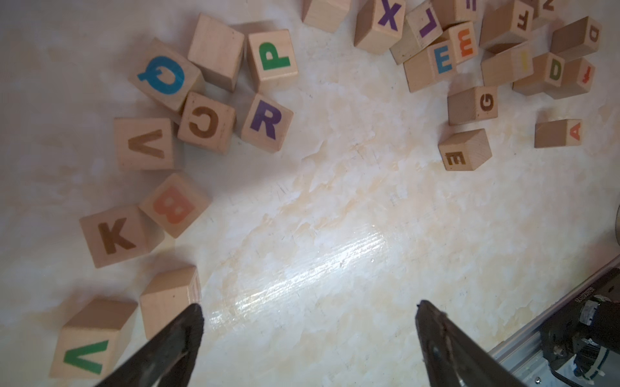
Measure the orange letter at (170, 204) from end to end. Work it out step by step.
Physical size ≈ 1.9 cm
Opposite edges: (161, 195), (184, 218)
Size in pixels = √((184 - 161)² + (218 - 195)²) = 33 px
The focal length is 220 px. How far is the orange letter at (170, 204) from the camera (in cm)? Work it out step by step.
Depth = focal length × physical size / size in pixels = 220 × 1.9 / 33 = 12.7 cm
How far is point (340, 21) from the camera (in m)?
0.17
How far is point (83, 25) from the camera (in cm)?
14.1
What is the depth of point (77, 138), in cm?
14.5
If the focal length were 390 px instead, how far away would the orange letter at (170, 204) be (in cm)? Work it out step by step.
Depth = focal length × physical size / size in pixels = 390 × 1.9 / 33 = 22.5 cm
